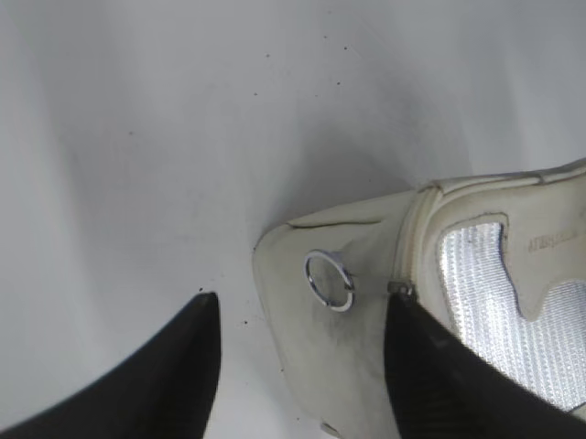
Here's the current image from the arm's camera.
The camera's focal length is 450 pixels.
The range from the camera to the spot at (x=183, y=268) is 27 centimeters.
Along the camera's viewing axis, the spot at (x=185, y=402) is 9 centimeters out.
The spot at (x=186, y=213) and the spot at (x=4, y=353) sit about 11 centimeters from each other.
